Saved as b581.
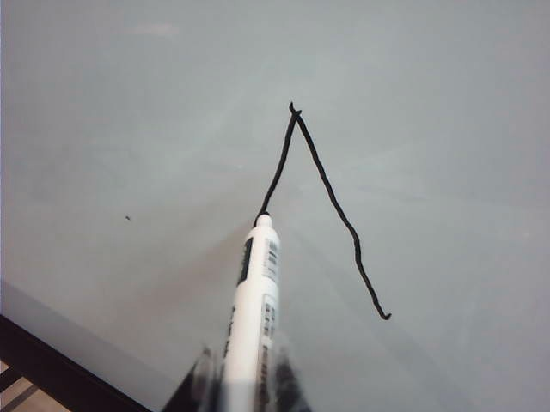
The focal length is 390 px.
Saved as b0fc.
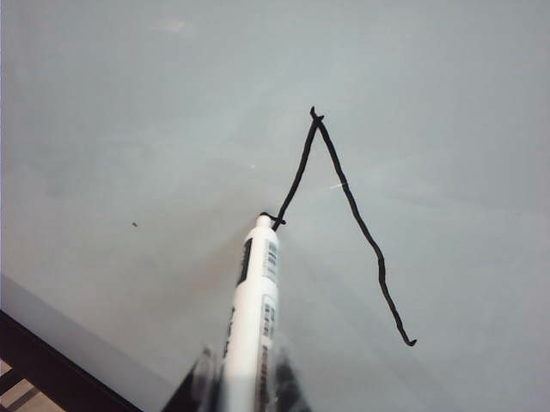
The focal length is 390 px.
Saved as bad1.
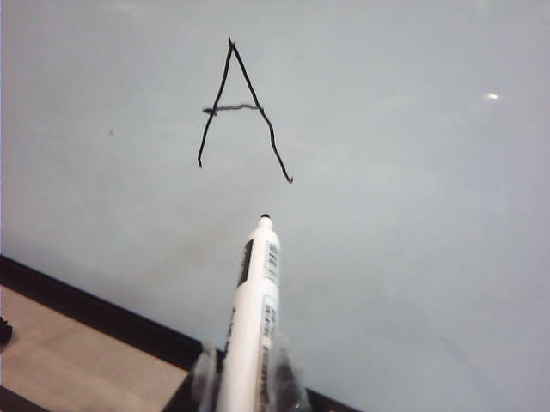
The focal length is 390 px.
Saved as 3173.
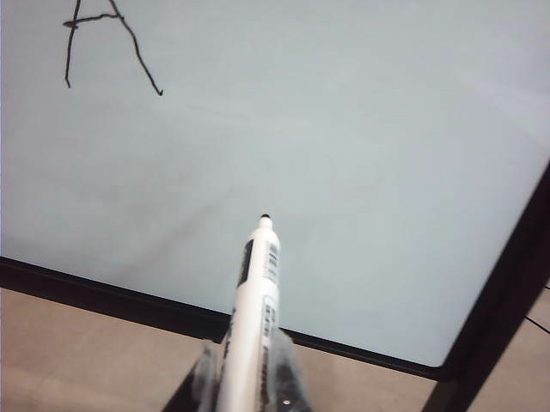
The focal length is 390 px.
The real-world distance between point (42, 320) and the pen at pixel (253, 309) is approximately 133 centimetres.
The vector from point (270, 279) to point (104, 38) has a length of 26 centimetres.
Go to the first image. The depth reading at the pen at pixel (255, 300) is 11 centimetres.
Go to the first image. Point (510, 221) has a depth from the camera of 15 centimetres.
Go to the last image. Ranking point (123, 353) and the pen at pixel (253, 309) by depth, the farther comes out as point (123, 353).
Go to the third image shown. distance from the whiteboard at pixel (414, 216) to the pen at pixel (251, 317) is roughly 19 centimetres
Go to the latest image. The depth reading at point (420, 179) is 30 centimetres.
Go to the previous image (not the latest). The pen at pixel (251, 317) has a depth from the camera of 11 centimetres.
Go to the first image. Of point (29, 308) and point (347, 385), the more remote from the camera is point (29, 308).
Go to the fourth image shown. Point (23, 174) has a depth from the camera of 37 centimetres.
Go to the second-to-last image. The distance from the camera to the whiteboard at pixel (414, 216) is 27 centimetres.
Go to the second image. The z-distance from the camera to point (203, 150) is 20 centimetres.
